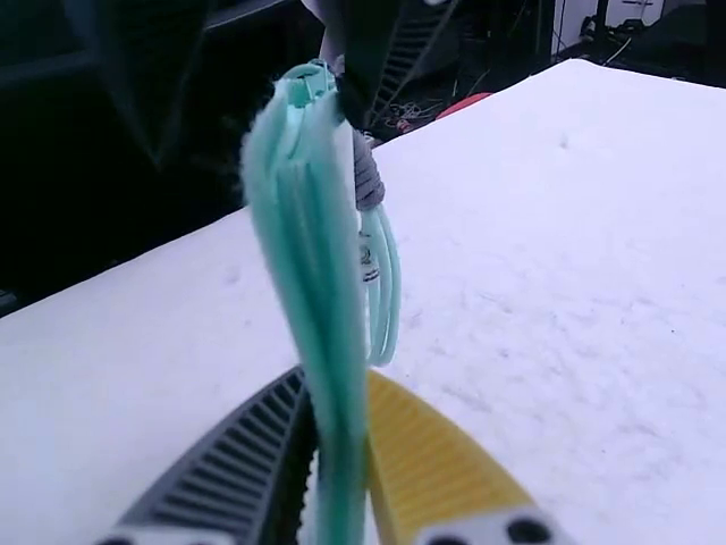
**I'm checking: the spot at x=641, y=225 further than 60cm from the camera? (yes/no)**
no

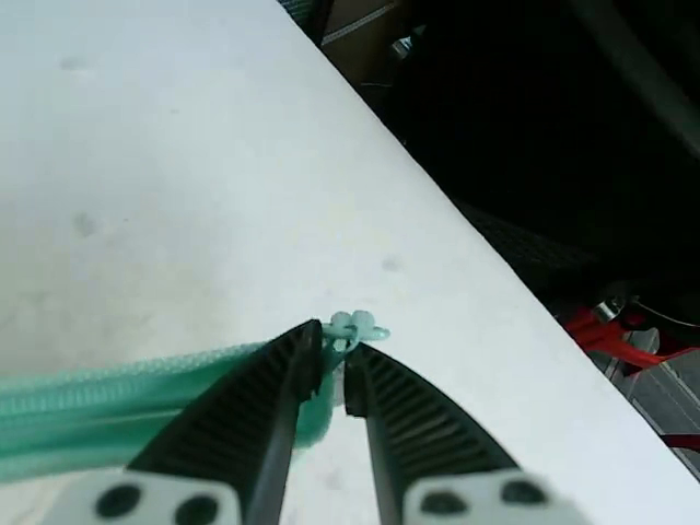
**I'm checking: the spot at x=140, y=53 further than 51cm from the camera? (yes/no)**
no

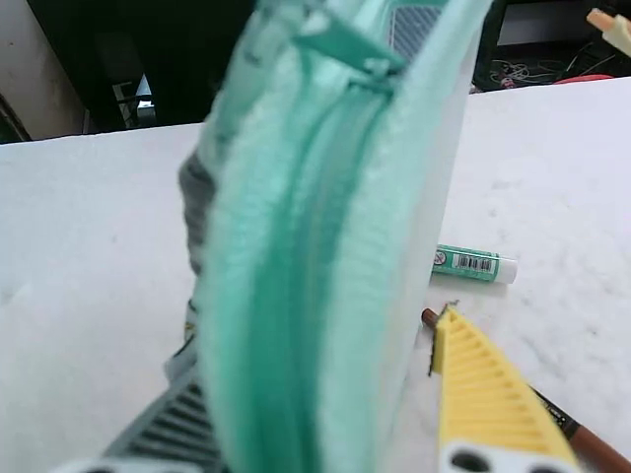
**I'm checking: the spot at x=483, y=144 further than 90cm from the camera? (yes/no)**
no

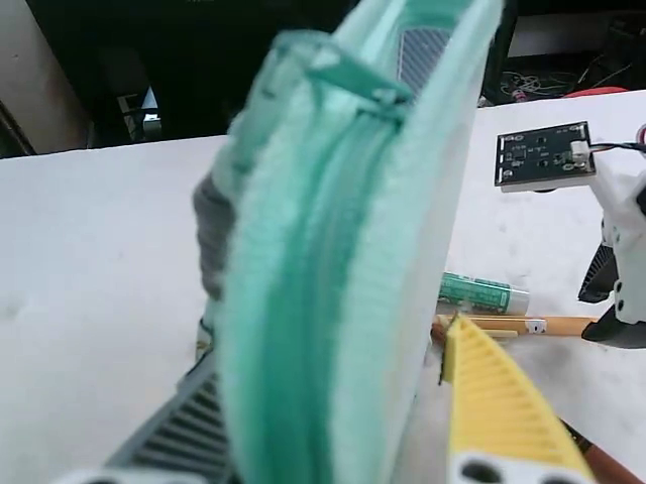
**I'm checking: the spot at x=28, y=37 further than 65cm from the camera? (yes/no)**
yes

